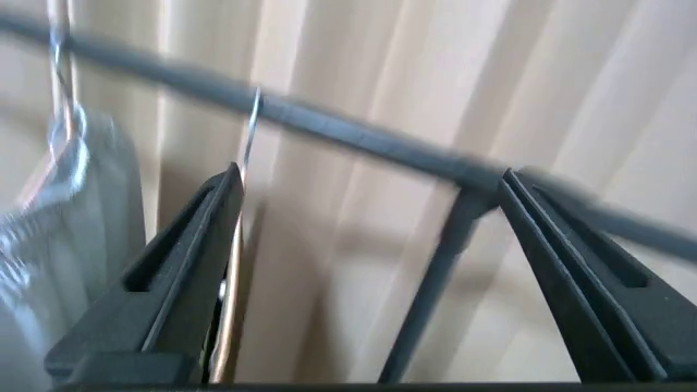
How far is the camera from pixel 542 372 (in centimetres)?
67.6

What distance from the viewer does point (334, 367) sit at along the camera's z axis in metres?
0.726

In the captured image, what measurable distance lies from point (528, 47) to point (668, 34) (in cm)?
15.6

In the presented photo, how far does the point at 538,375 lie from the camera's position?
2.213 ft

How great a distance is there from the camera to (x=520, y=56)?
17.48 inches

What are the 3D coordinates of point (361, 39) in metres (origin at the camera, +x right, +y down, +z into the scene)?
(0.019, -0.206, 0.462)

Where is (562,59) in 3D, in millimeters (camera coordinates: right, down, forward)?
(272, -173, 439)

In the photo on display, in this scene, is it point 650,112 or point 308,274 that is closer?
point 650,112

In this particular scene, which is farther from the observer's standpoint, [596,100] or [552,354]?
[552,354]

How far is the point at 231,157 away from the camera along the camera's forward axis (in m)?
0.564

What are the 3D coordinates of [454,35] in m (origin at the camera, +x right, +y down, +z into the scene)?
(0.138, -0.205, 0.445)

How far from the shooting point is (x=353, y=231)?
1.927ft

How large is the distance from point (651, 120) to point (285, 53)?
0.492 meters

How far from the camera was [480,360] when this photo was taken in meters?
0.690

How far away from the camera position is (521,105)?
468 millimetres

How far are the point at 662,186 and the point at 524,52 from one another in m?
0.281

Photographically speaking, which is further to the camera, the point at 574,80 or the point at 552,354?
the point at 552,354

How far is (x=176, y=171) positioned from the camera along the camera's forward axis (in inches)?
23.15

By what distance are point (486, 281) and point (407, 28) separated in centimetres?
42.7

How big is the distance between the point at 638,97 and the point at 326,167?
1.395ft
